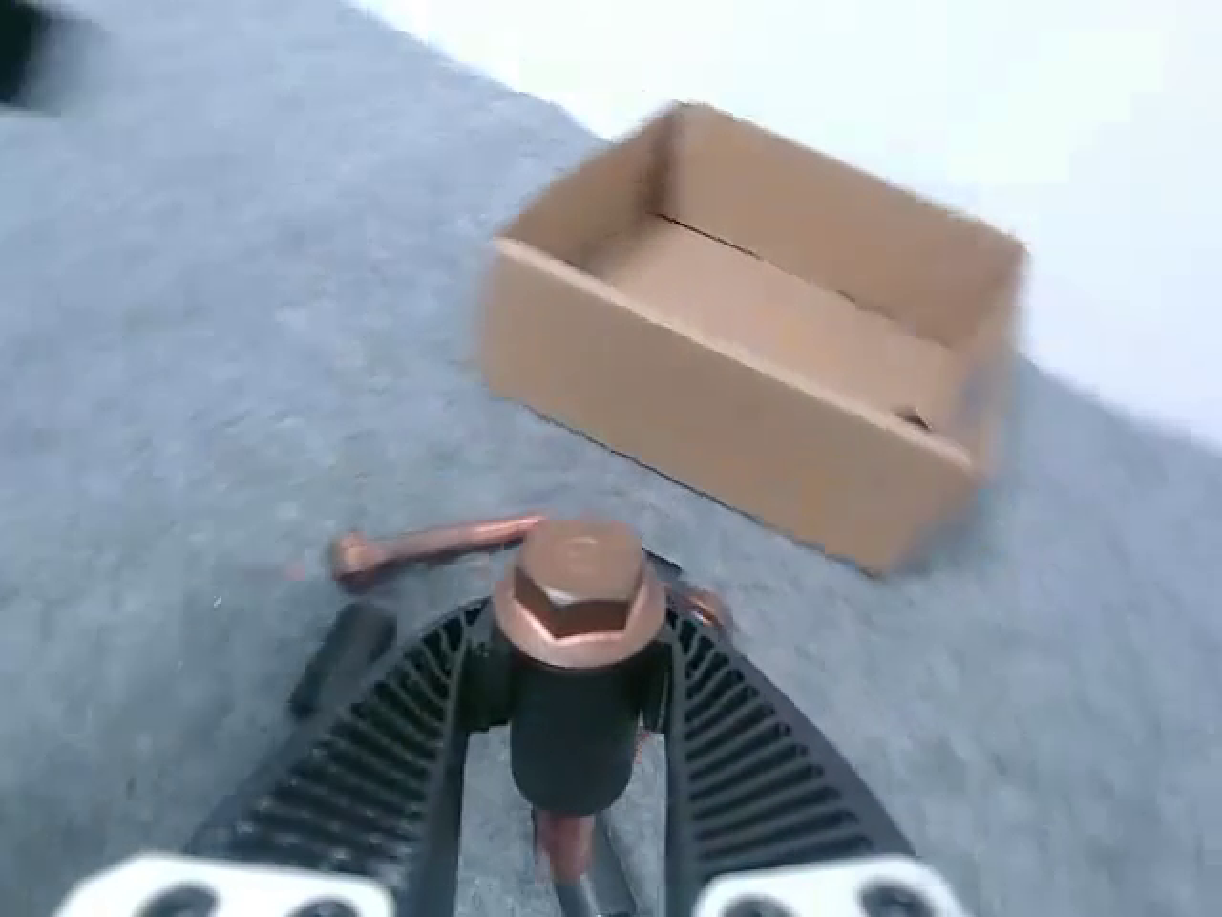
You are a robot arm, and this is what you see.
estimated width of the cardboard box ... 19.0 cm
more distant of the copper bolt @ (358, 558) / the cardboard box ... the cardboard box
